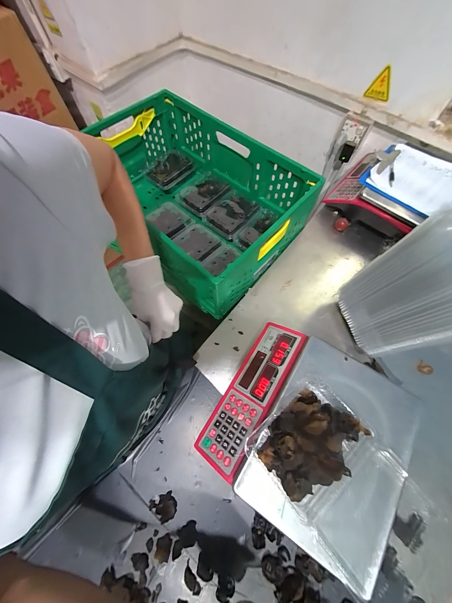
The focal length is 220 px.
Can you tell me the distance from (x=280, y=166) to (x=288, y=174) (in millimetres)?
30

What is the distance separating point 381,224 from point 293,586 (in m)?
0.784

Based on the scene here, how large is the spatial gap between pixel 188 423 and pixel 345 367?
328 millimetres

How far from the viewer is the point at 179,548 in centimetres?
37.3

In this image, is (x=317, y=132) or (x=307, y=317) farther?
(x=317, y=132)

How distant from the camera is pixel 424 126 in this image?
613 millimetres

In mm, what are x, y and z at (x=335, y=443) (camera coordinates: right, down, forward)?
(160, 207, 319)

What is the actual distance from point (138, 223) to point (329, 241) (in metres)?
0.527

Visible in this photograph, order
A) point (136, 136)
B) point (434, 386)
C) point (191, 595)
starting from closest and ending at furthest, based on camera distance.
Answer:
point (191, 595), point (434, 386), point (136, 136)

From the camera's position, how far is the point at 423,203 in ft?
1.831

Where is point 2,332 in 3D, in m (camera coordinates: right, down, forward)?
(-0.157, 0.022, 0.154)

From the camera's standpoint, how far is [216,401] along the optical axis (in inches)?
18.51

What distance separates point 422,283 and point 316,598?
52.6 cm

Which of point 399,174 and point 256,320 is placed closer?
point 256,320

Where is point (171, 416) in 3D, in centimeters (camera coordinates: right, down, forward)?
(-11.4, 24.1, 45.8)

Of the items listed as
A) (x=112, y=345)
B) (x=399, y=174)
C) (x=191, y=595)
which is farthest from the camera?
(x=399, y=174)

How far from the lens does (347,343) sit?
20.66 inches

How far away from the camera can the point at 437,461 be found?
1.425 feet

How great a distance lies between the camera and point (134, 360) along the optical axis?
242 mm

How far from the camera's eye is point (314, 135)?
2.642ft

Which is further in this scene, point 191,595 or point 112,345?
point 191,595

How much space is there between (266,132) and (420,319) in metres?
0.931

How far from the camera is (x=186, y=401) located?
468 mm
